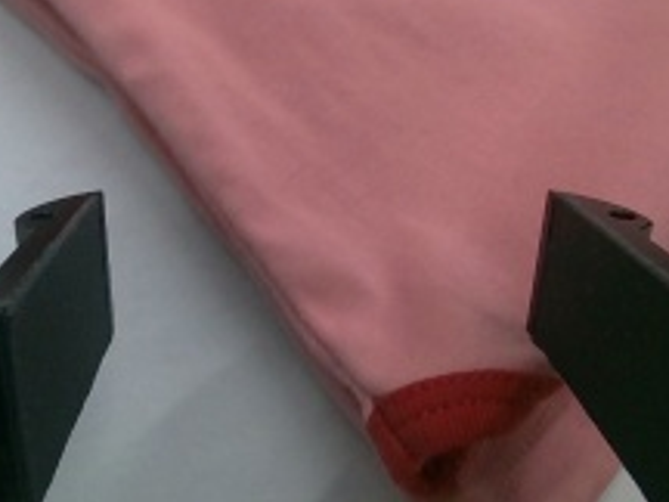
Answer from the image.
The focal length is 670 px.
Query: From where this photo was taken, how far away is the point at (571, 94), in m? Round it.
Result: 0.15 m
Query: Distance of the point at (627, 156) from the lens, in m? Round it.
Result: 0.14 m
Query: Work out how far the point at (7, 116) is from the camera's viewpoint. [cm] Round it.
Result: 13 cm
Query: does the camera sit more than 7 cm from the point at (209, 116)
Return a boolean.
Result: True
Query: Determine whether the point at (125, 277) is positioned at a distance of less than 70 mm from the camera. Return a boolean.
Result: False
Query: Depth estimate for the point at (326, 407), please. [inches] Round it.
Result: 4 in
